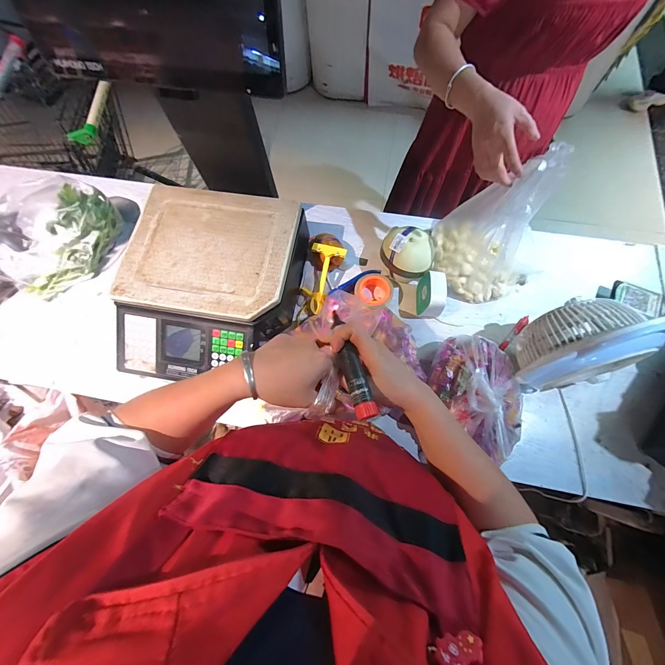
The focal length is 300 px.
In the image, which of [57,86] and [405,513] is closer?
[405,513]

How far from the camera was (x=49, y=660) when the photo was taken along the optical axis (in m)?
0.15

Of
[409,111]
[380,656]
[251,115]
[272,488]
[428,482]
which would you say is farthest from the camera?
[409,111]

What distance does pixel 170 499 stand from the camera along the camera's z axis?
0.793 ft

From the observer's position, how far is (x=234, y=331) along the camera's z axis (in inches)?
24.69

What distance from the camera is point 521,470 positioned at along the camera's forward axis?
0.62 metres

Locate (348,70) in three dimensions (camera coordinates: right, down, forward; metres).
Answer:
(0.095, -1.572, 1.797)

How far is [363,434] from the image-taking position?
0.42 m

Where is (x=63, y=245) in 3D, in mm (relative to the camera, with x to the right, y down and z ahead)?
(-661, -215, 738)

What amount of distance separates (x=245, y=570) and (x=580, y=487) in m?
0.71

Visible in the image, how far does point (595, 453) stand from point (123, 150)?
6.162 feet

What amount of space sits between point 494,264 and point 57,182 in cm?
104.3

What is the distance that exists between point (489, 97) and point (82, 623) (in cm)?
73.0

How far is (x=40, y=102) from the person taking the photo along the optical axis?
110.7 centimetres

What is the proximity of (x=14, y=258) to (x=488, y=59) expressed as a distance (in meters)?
1.15

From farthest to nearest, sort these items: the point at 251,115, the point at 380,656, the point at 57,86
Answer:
the point at 57,86 > the point at 251,115 > the point at 380,656

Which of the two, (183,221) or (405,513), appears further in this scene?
(183,221)

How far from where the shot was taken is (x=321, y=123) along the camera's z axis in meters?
2.01

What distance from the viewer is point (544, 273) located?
83.1 cm

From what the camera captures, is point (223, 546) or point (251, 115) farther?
point (251, 115)

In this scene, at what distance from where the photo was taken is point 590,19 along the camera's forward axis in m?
0.51

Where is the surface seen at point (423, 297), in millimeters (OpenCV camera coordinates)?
(211, -82, 696)

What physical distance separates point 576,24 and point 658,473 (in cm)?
84.8
